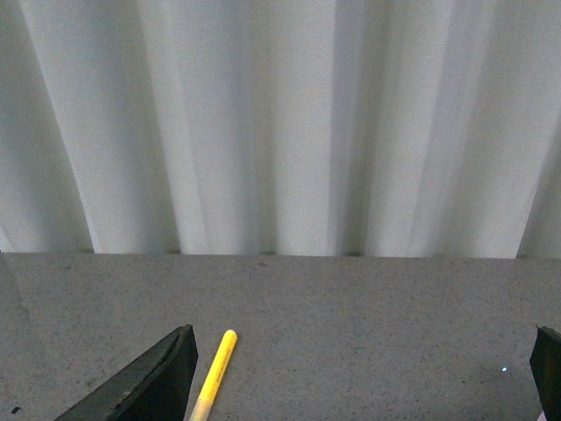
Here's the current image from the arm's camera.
Is the yellow pen at pixel (x=210, y=390) located on the left relative to the gripper in this image? Answer: yes
How much more forward travel do the fingers need to be level with the yellow pen at pixel (x=210, y=390)? Answer: Approx. 209 mm.
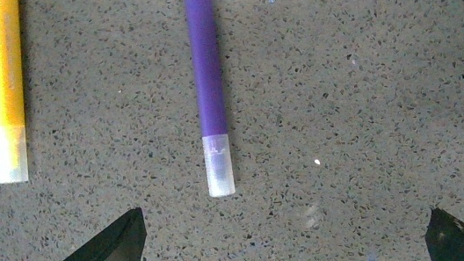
Is the yellow pen at pixel (x=2, y=1) located on the left relative to the gripper in this image? Answer: yes
How much more forward travel do the fingers need to be level with the yellow pen at pixel (x=2, y=1)? Answer: Approx. 148 mm.
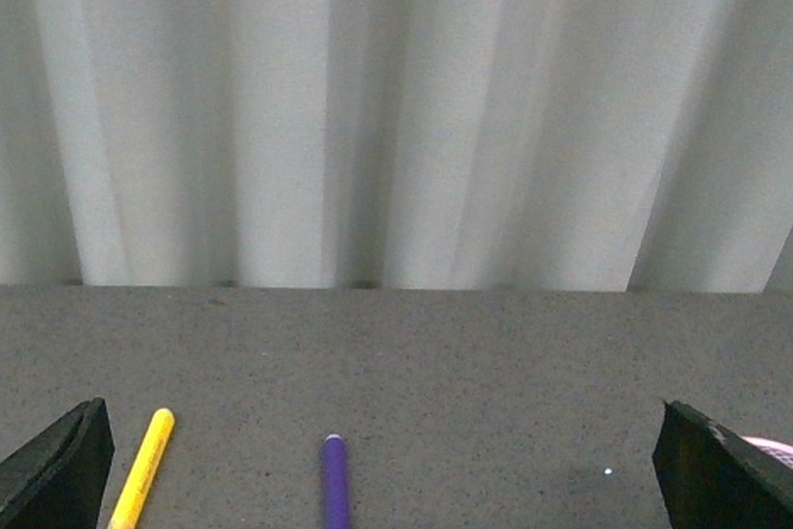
Is the yellow pen at pixel (x=134, y=496) located on the left relative to the gripper in this image? Answer: yes
How much more forward travel do the fingers need to be level with the purple pen at pixel (x=337, y=492)? Answer: Approx. 223 mm.
